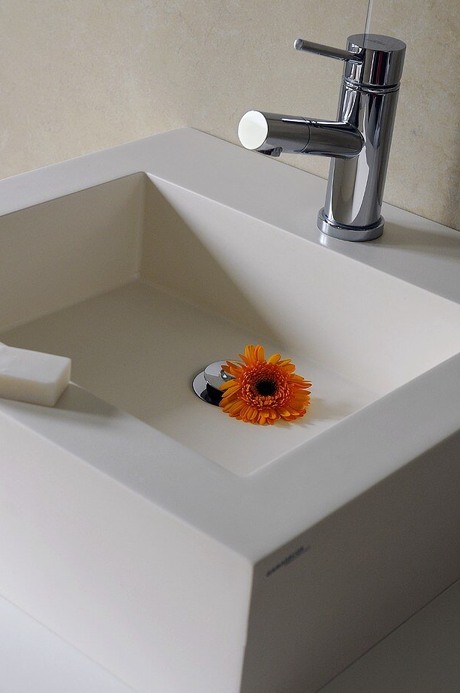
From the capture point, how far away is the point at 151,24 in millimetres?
1165

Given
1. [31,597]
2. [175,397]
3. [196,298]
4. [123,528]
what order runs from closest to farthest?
[123,528] < [31,597] < [175,397] < [196,298]

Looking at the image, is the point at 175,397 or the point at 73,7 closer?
the point at 175,397

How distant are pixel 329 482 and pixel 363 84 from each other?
1.39 feet

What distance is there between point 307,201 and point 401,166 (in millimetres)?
107

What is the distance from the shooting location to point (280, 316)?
990mm

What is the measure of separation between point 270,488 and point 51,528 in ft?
0.55

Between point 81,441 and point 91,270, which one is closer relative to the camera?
point 81,441

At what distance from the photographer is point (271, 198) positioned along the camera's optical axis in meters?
1.02

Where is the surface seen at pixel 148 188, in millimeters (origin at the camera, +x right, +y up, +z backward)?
(-93, 180, -1066)

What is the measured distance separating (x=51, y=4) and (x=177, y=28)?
0.24m

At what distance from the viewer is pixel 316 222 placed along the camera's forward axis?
98 cm

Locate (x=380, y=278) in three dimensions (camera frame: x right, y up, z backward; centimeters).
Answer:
(14, 6, -89)

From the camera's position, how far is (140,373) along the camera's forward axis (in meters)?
0.93

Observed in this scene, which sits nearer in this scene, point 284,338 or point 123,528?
point 123,528

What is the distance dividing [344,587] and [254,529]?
118 mm

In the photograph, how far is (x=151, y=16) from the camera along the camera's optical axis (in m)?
1.16

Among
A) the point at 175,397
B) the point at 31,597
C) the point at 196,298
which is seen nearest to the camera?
the point at 31,597

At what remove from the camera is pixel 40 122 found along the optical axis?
1376 mm

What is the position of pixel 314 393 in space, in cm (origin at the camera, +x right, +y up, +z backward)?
(8, -5, -92)

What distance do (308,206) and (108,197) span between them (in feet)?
0.73

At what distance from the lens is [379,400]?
72 cm

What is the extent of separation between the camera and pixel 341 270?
36.2 inches
